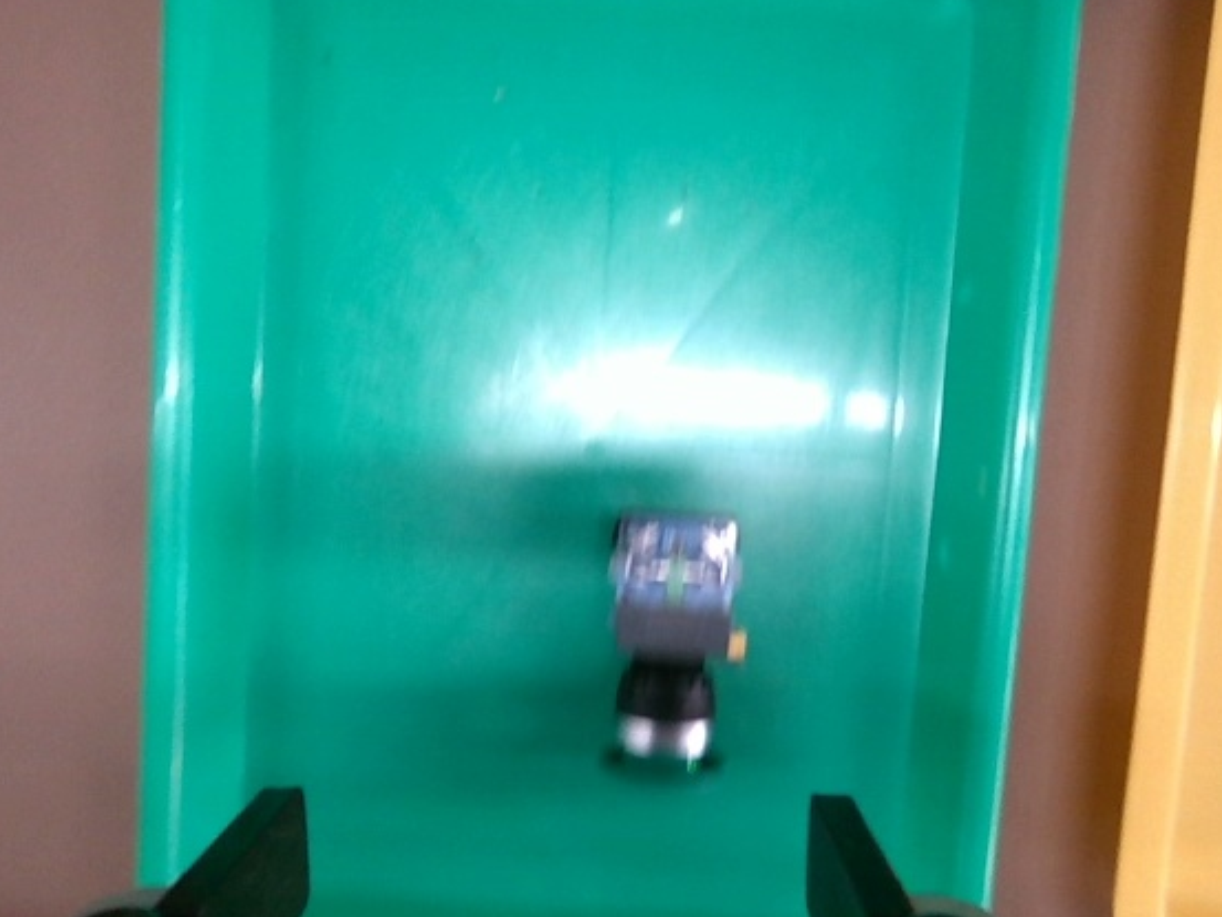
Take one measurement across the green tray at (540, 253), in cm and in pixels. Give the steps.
Real size ≈ 24.8 cm
Edges: (154, 473), (1028, 500)
Apparent size = √((1028 − 154)² + (500 − 473)²) = 874 px
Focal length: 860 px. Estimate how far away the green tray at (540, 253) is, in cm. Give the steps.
Depth = focal length × real size ÷ apparent size = 860 × 24.8 ÷ 874 = 24.4 cm
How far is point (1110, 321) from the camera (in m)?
0.258
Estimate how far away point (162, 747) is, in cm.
24.9
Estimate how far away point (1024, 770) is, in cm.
26.9
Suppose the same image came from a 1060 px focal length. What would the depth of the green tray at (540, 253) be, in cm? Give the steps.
Depth = focal length × real size ÷ apparent size = 1060 × 24.8 ÷ 874 = 30.1 cm
